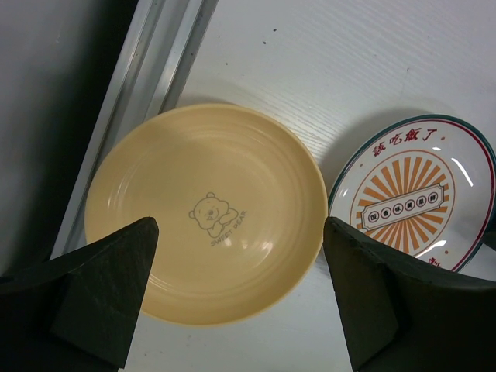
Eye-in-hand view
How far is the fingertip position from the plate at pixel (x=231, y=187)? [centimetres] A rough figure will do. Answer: about 12 cm
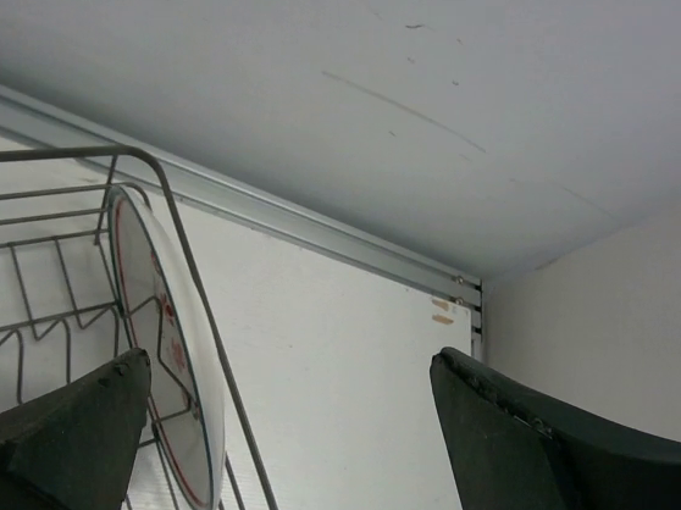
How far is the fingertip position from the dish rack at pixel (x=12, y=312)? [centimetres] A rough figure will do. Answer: about 28 cm
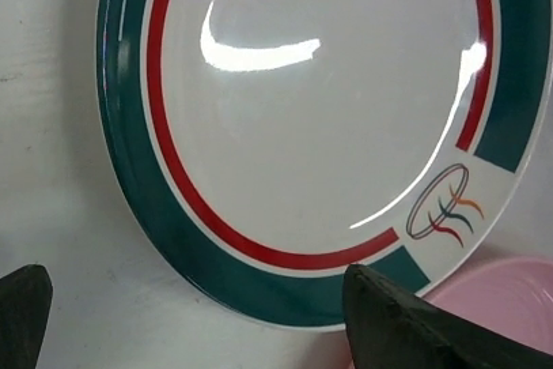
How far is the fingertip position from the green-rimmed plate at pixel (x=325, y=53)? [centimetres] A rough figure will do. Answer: about 11 cm
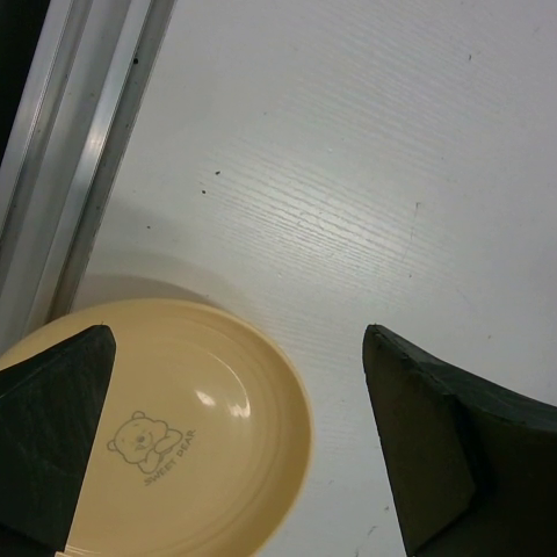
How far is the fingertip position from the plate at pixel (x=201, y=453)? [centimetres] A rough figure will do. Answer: about 16 cm
